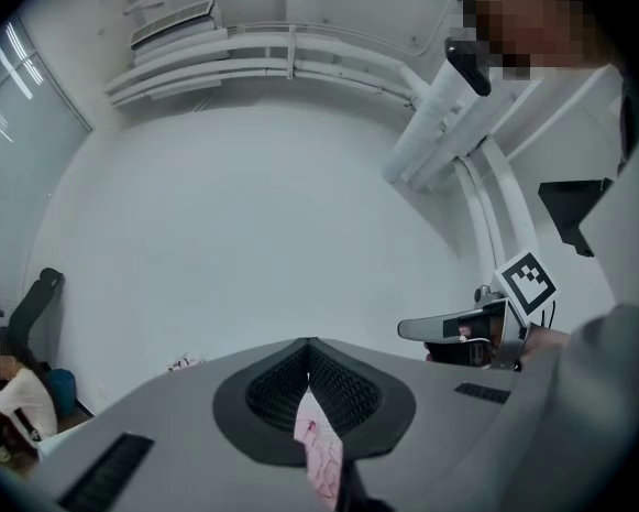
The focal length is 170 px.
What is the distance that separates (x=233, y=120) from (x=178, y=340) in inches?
57.79

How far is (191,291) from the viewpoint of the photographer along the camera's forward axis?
24.09 inches

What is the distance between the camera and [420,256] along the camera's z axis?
0.855m

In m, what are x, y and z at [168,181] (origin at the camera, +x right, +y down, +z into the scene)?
(-0.918, -0.470, 0.741)

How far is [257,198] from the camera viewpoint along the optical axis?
786 mm

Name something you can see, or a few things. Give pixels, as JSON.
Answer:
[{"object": "pink clothes", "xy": [318, 453]}]

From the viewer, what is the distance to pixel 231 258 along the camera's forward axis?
0.682 metres

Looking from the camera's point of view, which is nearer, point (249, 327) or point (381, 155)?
point (249, 327)

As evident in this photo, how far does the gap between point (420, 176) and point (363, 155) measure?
394 millimetres

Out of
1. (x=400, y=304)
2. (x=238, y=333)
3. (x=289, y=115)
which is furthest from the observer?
(x=289, y=115)

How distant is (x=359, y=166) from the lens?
0.966m

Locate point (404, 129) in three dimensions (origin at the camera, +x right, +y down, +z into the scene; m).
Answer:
(0.795, -1.156, 1.238)

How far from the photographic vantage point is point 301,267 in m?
0.722

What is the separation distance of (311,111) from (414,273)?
1.391 m

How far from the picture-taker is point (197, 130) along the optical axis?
888mm

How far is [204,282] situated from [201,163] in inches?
29.35

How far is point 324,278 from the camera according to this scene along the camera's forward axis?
0.724 metres

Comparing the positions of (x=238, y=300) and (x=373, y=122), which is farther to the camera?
(x=373, y=122)
